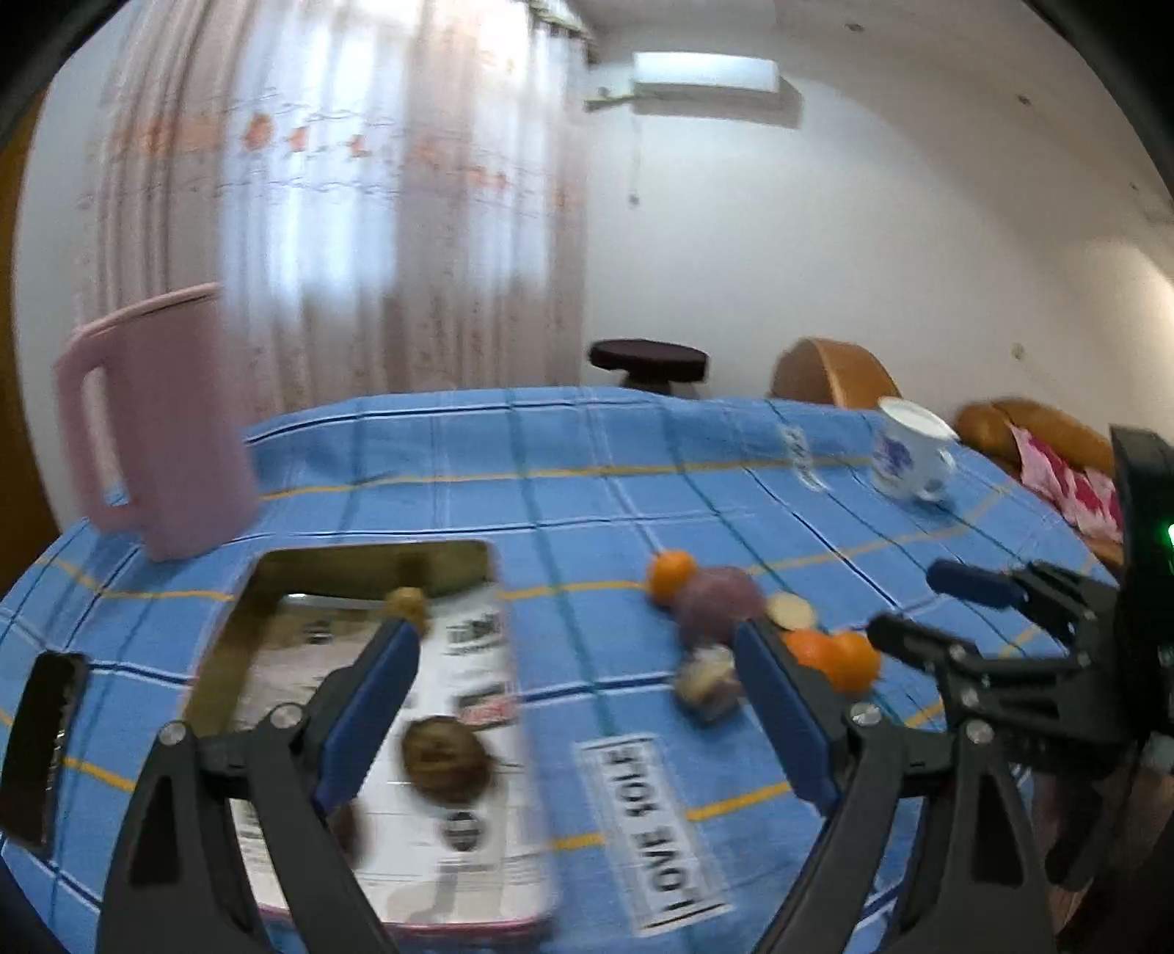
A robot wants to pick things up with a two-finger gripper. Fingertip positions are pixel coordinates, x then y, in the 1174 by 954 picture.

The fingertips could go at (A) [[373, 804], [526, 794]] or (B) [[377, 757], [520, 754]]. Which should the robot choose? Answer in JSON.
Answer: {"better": "B", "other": "slips"}

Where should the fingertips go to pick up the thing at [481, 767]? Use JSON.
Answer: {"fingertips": [[380, 784], [513, 745]]}

